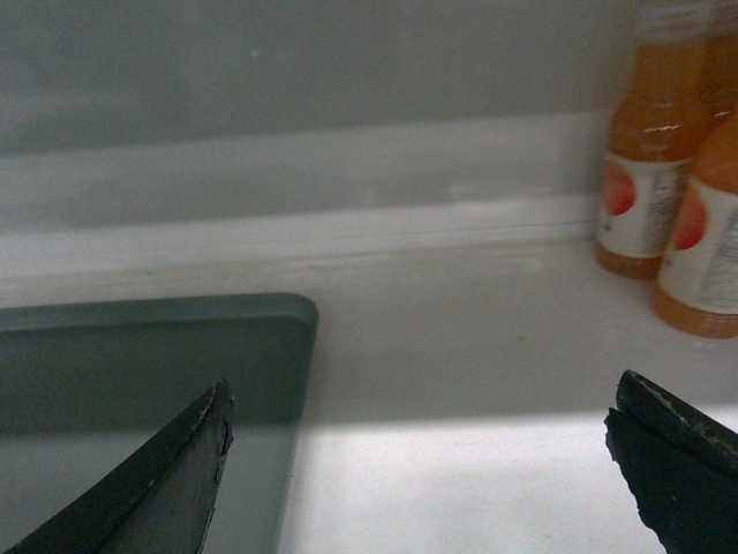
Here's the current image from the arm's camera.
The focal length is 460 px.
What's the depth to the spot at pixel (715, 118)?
About 0.307 meters
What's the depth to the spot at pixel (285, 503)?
About 0.244 meters
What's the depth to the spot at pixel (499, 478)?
About 0.248 meters
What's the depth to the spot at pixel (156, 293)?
About 0.430 meters
